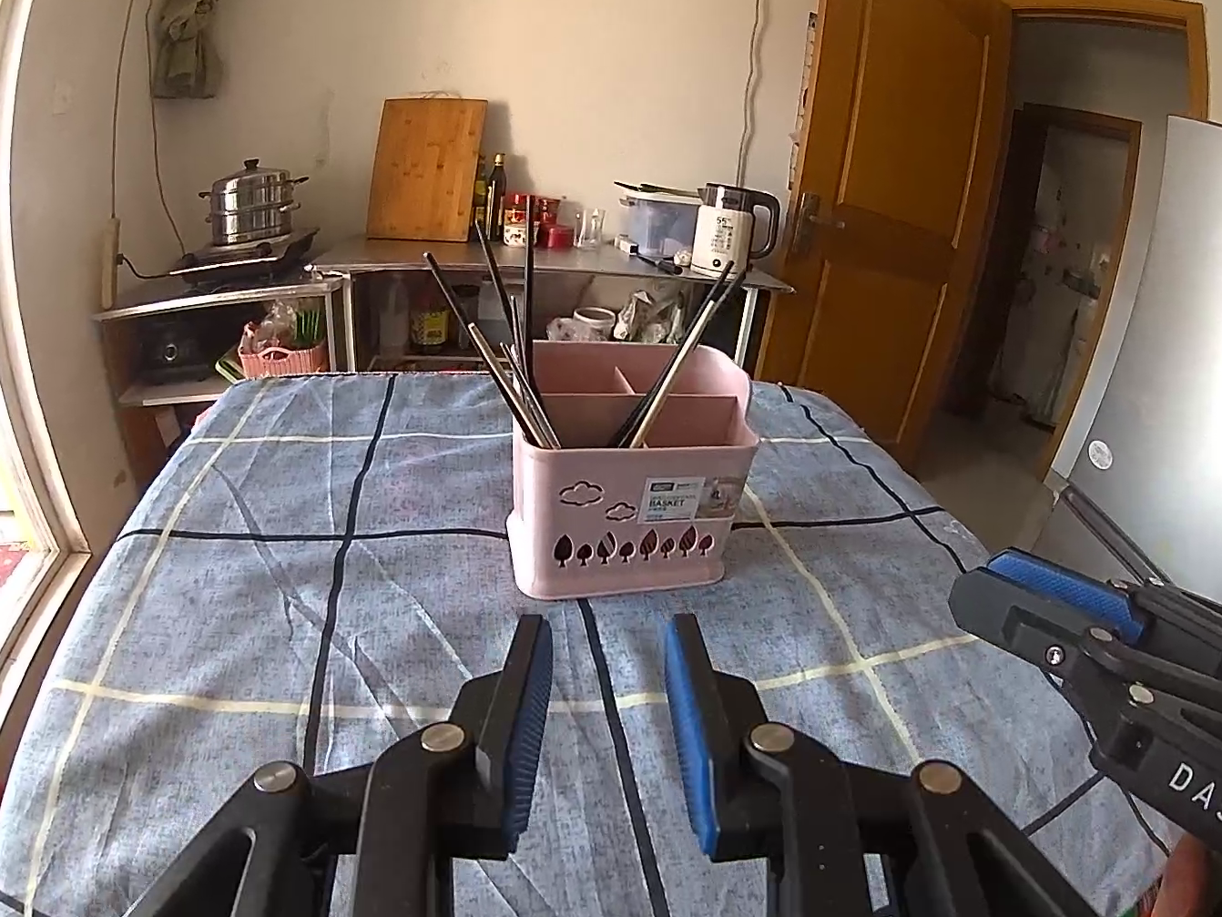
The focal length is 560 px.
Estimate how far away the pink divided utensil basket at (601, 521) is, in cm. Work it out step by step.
Actual size ≈ 14.5 cm
Opposite edges: (514, 468), (747, 478)
Size in the image = √((747 − 514)² + (478 − 468)²) = 233 px
Depth = focal length × actual size / size in the image = 560 × 14.5 / 233 = 34.8 cm
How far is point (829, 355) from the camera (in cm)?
161.7
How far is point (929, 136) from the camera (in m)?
1.25
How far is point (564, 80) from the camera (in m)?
1.34
